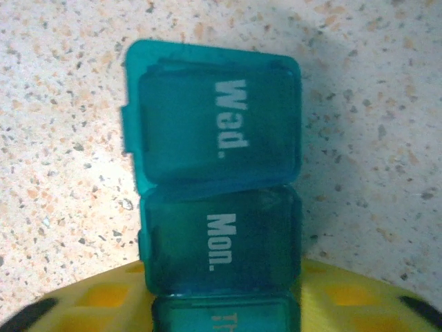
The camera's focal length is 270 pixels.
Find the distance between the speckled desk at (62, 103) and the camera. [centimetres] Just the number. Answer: 10.7
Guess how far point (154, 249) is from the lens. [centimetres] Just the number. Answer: 6.8
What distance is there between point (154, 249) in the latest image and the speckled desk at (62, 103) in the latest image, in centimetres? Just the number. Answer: 7.6
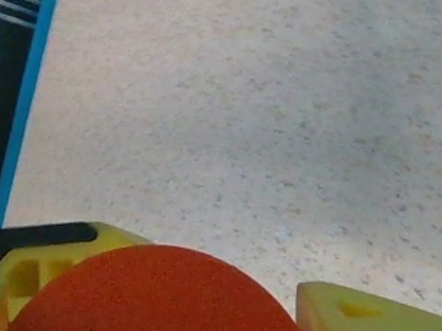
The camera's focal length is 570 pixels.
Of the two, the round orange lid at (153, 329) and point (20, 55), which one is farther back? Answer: point (20, 55)
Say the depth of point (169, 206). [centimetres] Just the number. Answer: 45.6
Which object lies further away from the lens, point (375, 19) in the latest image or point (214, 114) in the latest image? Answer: point (214, 114) in the latest image
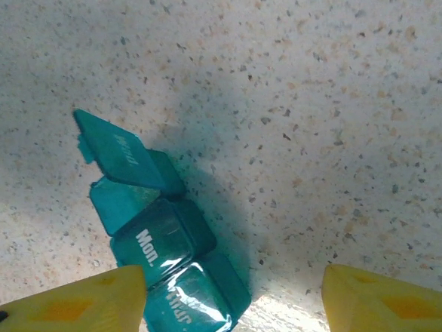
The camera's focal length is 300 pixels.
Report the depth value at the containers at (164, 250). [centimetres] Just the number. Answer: 12.0
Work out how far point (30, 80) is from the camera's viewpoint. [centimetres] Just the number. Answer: 20.4
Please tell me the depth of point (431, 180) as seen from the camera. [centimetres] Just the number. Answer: 10.0
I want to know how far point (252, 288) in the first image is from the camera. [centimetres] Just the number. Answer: 6.9
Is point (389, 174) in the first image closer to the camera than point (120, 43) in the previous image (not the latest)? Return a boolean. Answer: true
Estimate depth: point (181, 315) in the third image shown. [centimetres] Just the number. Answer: 11.5
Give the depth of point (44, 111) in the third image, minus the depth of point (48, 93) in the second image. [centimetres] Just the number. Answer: -48.4
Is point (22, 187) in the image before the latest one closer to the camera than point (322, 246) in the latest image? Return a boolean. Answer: false
